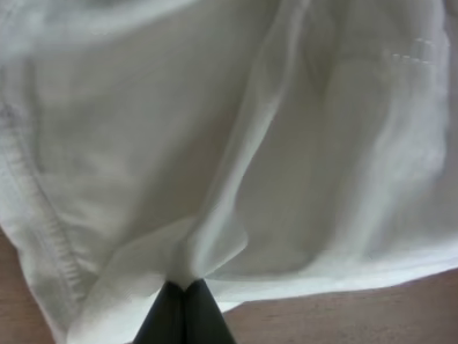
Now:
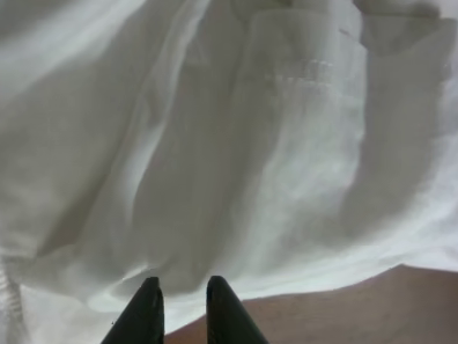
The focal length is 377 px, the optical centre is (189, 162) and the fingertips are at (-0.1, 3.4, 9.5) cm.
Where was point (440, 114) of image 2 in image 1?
out of view
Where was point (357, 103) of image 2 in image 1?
[444, 93]
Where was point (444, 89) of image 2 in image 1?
out of view
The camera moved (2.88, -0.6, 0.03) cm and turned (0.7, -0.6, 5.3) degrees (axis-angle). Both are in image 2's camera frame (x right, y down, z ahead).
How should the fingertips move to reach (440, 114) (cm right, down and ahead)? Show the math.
In image 1: out of view, so can't triangulate
Depth by eye ≈ 13.1 cm
Right of the camera = (x - centre x) × depth / focal length = (440 - 189) × 13.1 / 377 = 8.7 cm
Down from the camera = (y - centre y) × depth / focal length = (114 - 162) × 13.1 / 377 = -1.7 cm
From the fingertips = (right, down, depth) - fingertips = (8.7, -1.7, 13.1) - (-0.1, 3.4, 9.5) = (8.8, -5.1, 3.6) cm
Between the fingers? no
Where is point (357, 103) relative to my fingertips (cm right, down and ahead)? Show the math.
In image 1: (444, 93)
Lens distortion: small
Without the rotation = (444, 93) rotated by (-0.7, 0.6, -5.3) degrees = (442, 74)
Disparity in x = 442 - 357 = 85 px
Pixels from centre = 442 - 189 = 253 px
Depth = (focal length × move right - pixels from centre × move ahead) / disparity = (377 × 2.88 - 253 × 0.03) / 85 = (1085.76 - 7.59) / 85 = 1078.17 / 85 = 12.7 cm
Right of the camera = (x - centre x) × depth / focal length = (357 - 189) × 12.7 / 377 = 5.7 cm
Down from the camera = (y - centre y) × depth / focal length = (103 - 162) × 12.7 / 377 = -2.0 cm
From the fingertips = (right, down, depth) - fingertips = (5.7, -2.0, 12.7) - (-0.1, 3.4, 9.5) = (5.8, -5.4, 3.2) cm
Between the fingers? no
